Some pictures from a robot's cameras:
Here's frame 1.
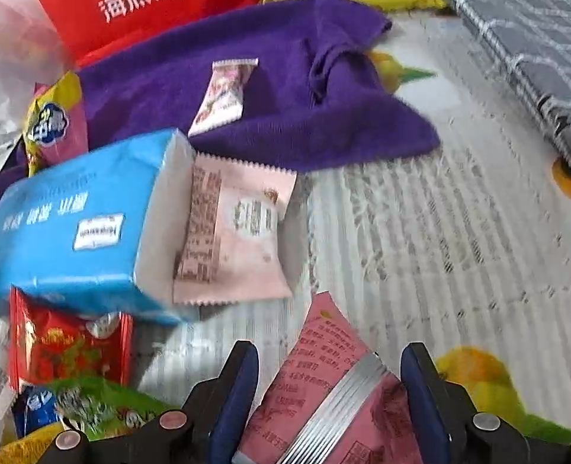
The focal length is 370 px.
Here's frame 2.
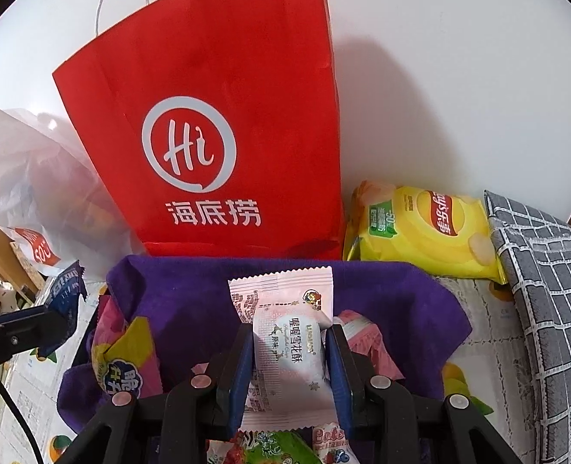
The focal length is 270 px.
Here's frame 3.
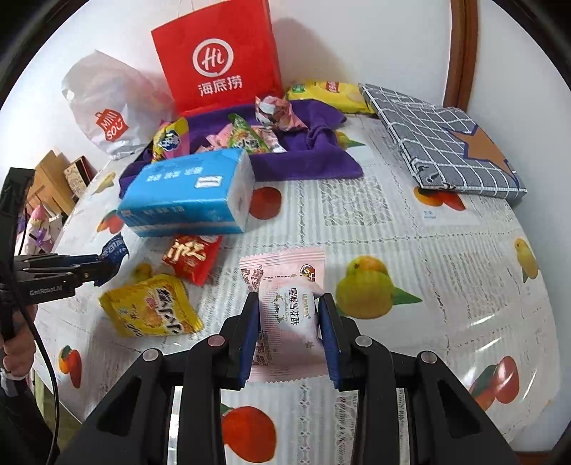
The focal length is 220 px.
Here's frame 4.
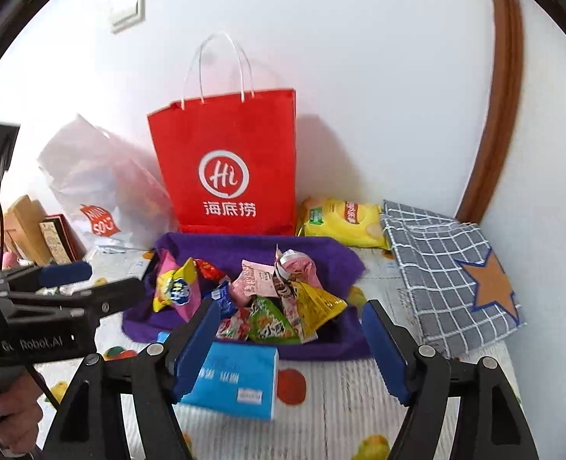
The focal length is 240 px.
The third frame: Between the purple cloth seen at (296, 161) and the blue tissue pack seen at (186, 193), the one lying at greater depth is the purple cloth.
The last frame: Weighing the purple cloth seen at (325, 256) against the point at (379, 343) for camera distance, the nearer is the point at (379, 343).
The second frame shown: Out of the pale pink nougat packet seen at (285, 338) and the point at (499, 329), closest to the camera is the pale pink nougat packet seen at (285, 338).
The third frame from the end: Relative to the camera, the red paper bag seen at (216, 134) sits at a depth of 0.174 m.
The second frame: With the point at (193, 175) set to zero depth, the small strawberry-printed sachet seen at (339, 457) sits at -0.080 m.
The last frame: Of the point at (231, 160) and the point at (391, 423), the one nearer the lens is the point at (391, 423).
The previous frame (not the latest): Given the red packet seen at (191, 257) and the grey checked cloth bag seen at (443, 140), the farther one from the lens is the grey checked cloth bag.
